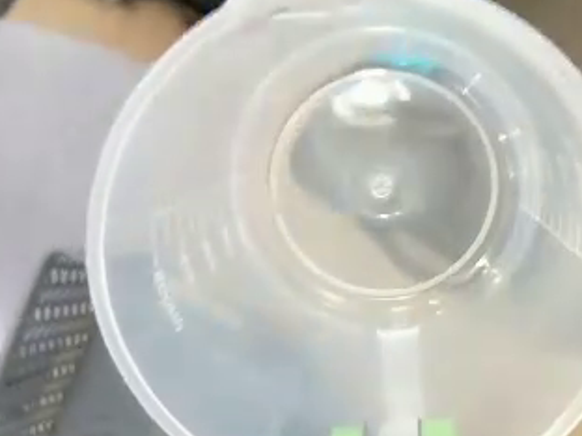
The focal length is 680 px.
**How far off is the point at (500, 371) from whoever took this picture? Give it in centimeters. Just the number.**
13.2

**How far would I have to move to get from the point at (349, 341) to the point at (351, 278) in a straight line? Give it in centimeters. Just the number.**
1.7

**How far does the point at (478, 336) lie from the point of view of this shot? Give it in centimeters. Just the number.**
14.9

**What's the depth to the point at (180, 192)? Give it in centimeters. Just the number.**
13.0

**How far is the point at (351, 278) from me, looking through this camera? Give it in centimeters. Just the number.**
17.3

